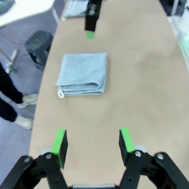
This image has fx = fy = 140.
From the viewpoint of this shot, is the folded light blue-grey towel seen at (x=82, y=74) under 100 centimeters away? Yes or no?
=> yes
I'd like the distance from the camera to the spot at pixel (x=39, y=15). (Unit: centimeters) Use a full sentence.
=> In camera coordinates, the spot at pixel (x=39, y=15) has a depth of 230.5 centimeters.
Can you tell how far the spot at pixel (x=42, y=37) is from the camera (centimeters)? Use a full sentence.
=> In camera coordinates, the spot at pixel (x=42, y=37) has a depth of 135.0 centimeters.
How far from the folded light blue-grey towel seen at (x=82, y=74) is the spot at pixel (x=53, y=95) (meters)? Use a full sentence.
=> The spot at pixel (x=53, y=95) and the folded light blue-grey towel seen at (x=82, y=74) sit about 0.136 meters from each other.
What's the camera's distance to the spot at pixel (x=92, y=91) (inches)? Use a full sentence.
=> From the viewpoint of this photo, the spot at pixel (x=92, y=91) is 19.4 inches away.
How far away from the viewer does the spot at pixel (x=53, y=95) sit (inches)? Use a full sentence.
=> The estimated depth of the spot at pixel (x=53, y=95) from the camera is 20.7 inches.
